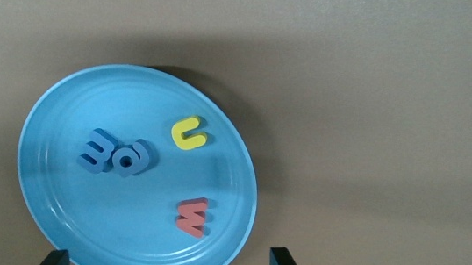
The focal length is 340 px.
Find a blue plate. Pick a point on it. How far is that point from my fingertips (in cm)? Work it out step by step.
Where the fingertips would meet: at (170, 253), depth ≈ 16.4 cm
Blue plate: at (114, 220), depth ≈ 30.7 cm
Ahead = object depth - fingertip depth = 30.7 - 16.4 = 14.3 cm
Right of the fingertips ≈ -6.0 cm
Down from the fingertips ≈ 2.3 cm
Distance = sqrt(ahead^2 + right^2 + down^2) = sqrt(14.3^2 + (-6.0)^2 + 2.3^2) = 15.7 cm
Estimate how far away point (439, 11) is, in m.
0.212
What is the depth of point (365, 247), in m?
0.272
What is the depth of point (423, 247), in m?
0.262
